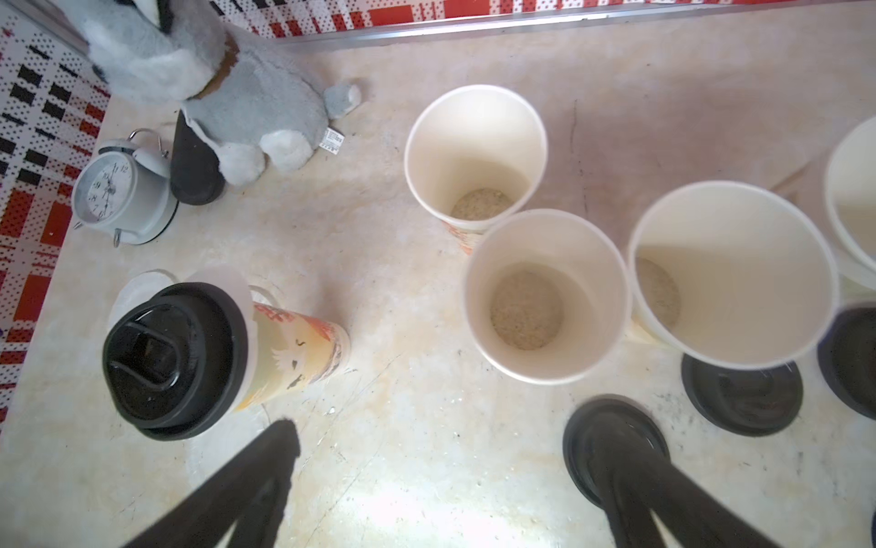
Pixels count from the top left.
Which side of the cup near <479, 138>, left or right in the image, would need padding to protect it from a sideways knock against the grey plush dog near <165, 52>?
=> left
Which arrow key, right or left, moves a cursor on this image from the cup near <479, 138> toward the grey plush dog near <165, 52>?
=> left
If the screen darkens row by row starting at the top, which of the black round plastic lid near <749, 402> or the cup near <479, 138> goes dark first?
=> the cup
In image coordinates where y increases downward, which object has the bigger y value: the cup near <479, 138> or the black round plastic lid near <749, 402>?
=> the black round plastic lid
